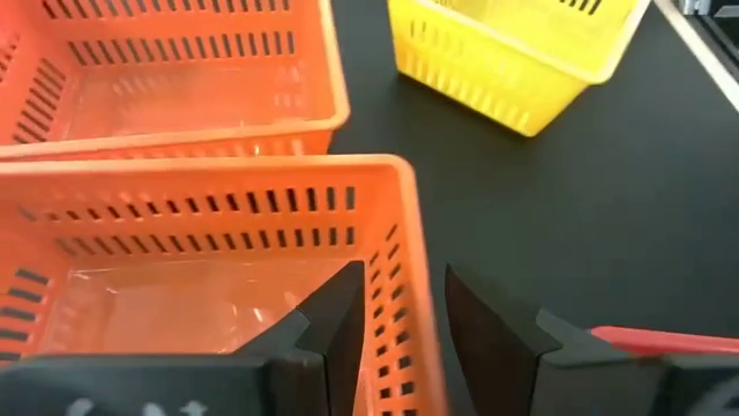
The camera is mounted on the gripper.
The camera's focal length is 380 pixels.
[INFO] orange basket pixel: <198, 260>
